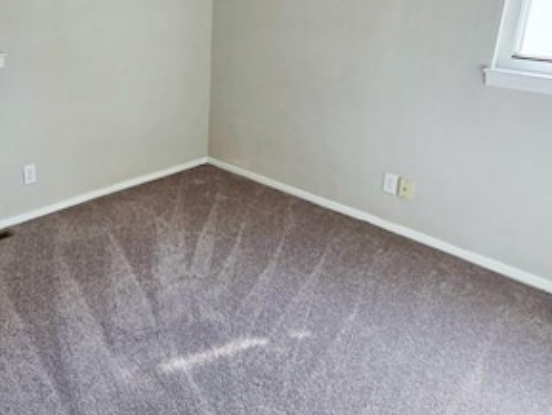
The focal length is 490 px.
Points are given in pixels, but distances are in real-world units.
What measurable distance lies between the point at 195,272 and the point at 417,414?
1.10 m

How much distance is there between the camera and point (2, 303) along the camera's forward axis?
6.93 ft

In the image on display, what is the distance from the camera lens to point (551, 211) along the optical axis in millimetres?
2731

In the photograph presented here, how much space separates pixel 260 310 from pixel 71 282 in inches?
36.0

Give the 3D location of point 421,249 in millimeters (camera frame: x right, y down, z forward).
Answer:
(740, 201, 3076)

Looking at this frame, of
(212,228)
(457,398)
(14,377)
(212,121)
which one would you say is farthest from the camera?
(212,121)

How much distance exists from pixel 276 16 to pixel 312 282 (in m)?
1.73

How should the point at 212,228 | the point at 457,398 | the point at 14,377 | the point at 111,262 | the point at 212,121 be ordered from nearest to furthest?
1. the point at 14,377
2. the point at 457,398
3. the point at 111,262
4. the point at 212,228
5. the point at 212,121

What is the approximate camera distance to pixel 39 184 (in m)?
2.80

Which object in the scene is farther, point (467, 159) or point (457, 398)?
point (467, 159)

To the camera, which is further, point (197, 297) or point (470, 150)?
point (470, 150)

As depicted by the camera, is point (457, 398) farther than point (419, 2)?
No

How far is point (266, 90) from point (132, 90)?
93 cm

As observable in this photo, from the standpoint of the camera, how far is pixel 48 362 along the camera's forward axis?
6.11ft

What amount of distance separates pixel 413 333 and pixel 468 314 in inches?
13.1

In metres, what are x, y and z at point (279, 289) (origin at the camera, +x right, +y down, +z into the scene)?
(-0.02, 0.38, 2.54)

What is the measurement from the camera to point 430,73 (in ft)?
9.28

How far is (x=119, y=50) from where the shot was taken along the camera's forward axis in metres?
2.95

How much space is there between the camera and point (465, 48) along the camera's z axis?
2697 mm

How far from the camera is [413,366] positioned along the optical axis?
2.22 m

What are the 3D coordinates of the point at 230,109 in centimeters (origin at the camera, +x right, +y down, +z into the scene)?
(-37, -75, 370)

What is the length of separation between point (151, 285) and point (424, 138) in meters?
1.68

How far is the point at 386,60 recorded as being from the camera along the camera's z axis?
9.61 feet
